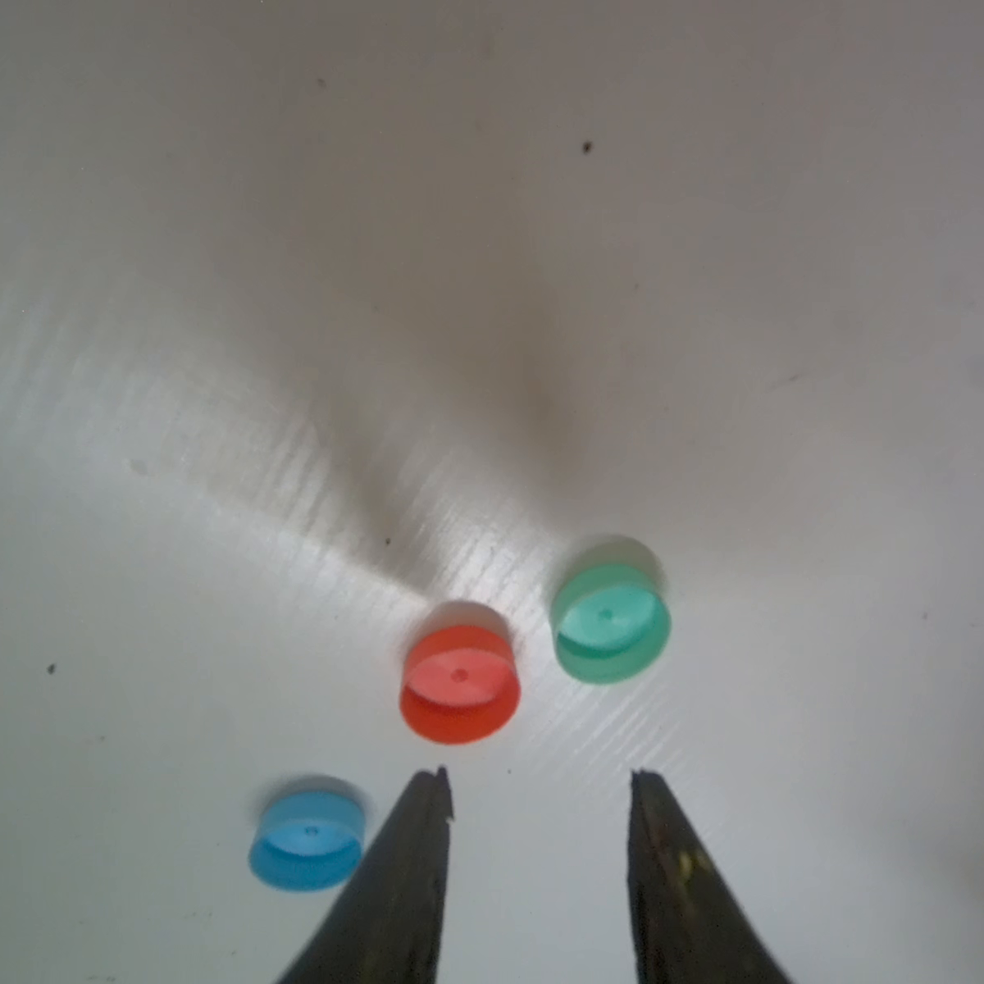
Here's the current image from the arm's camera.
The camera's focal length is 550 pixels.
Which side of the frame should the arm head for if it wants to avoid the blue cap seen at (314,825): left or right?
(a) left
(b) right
b

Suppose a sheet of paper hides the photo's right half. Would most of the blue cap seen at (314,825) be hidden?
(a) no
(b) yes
a

